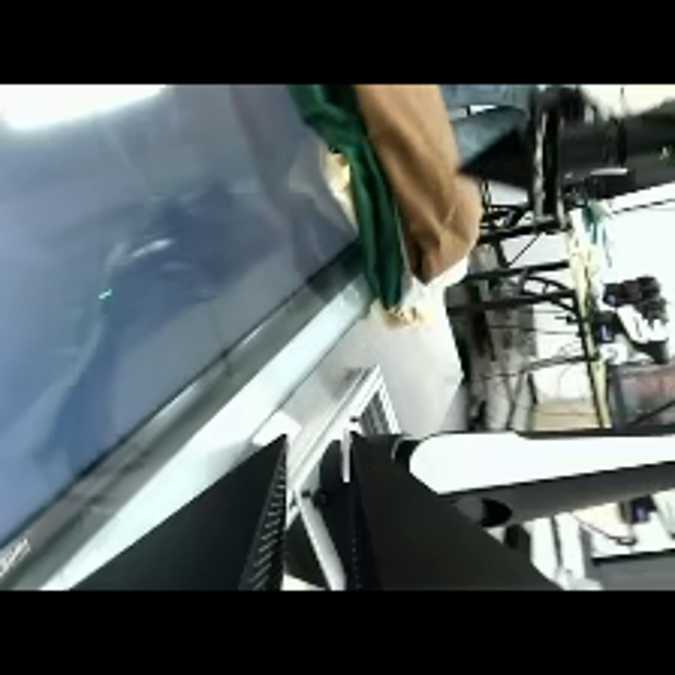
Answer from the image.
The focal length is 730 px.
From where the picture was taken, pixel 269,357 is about 65.8 cm away.
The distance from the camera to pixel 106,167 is 51.0 cm.
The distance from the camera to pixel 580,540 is 180.1 cm.
